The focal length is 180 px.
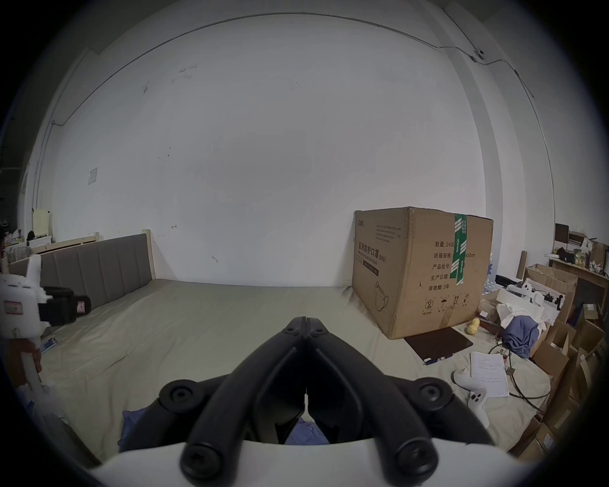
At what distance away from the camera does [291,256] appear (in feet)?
3.74

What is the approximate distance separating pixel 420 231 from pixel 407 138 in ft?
3.18

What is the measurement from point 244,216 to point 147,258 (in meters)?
0.86

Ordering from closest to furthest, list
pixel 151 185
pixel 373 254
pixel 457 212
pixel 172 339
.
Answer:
pixel 172 339 < pixel 373 254 < pixel 151 185 < pixel 457 212

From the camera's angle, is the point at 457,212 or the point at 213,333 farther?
the point at 457,212

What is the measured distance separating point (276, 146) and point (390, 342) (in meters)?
1.21

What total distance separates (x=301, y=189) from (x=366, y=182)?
0.43 meters

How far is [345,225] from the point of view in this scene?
3.698 ft

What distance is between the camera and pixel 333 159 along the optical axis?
1.06 m

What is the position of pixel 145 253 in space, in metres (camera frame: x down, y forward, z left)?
(0.069, 1.006, 1.184)

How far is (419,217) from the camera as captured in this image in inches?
20.20

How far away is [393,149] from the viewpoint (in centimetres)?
105.1

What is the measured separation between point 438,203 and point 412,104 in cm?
82.7

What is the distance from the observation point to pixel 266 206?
1.09m

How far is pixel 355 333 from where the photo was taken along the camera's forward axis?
640mm

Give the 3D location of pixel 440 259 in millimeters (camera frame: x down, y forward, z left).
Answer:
(56, 532, -493)

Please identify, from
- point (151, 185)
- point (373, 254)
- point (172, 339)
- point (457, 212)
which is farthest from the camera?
point (457, 212)

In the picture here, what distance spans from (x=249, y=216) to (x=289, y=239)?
0.950 feet

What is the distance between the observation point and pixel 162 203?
3.420ft

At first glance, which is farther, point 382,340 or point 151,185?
point 151,185

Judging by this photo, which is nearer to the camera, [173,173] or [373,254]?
[373,254]

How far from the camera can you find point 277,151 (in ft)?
3.41

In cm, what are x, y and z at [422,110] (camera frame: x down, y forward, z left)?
(-109.1, 99.3, -96.4)
